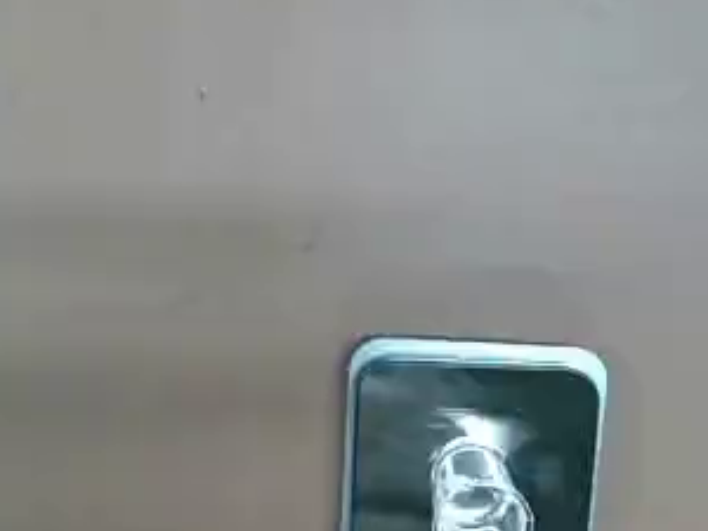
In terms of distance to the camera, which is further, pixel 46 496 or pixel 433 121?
pixel 46 496

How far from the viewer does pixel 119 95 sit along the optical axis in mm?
515

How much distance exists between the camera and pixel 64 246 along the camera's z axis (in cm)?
52.7

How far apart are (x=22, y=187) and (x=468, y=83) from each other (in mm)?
255

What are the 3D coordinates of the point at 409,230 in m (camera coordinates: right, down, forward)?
(0.032, -0.020, 0.521)

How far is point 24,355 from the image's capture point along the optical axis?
536 mm

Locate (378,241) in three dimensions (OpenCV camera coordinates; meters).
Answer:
(0.015, -0.013, 0.522)

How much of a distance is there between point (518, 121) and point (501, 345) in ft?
0.413

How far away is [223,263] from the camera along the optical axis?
526 mm

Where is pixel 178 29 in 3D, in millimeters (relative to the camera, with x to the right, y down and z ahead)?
(-95, -128, 509)

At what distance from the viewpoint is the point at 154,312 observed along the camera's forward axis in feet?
1.742

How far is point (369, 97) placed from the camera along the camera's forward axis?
1.678 ft

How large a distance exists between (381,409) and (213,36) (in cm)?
22.5

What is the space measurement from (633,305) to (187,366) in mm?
261

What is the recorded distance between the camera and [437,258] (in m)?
0.523

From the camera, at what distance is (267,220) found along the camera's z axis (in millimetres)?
522

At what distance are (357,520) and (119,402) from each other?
15.5 cm

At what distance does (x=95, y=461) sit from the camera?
54.3 cm

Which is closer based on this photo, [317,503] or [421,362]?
[421,362]

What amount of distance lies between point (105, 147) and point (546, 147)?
0.246 m

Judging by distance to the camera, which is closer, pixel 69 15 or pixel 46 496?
pixel 69 15
